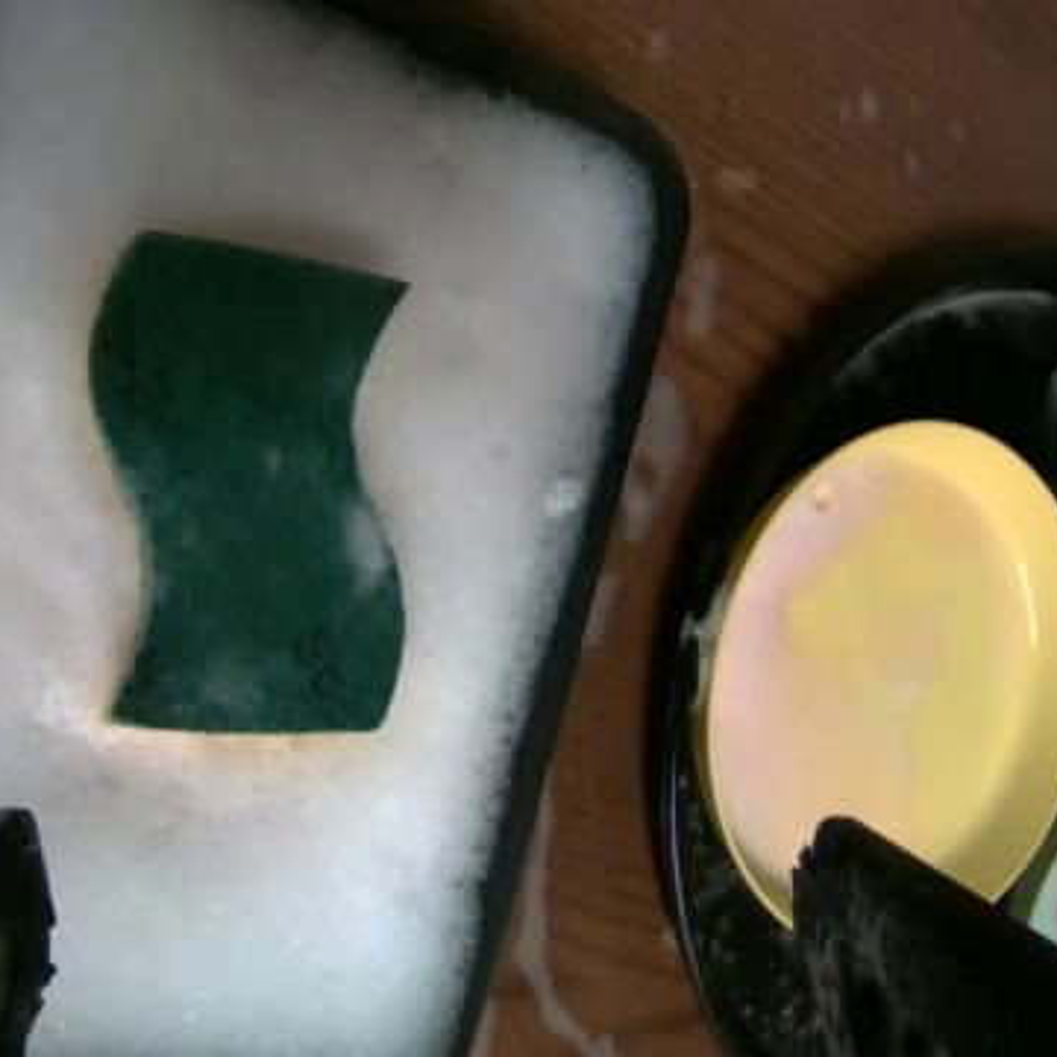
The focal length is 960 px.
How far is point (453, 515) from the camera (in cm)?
24.9
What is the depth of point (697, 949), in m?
0.305
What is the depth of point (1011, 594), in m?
0.364
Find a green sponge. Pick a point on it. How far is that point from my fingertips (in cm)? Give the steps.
Where the fingertips would meet: at (416, 868), depth ≈ 9.5 cm
Green sponge: at (248, 482), depth ≈ 22.3 cm
Forward = object depth - fingertip depth = 22.3 - 9.5 = 12.8 cm
Right of the fingertips ≈ -4.0 cm
Down from the fingertips ≈ -4.5 cm
Distance = √(forward² + right² + down²) = √(12.8² + (-4.0)² + (-4.5)²) = 14.1 cm
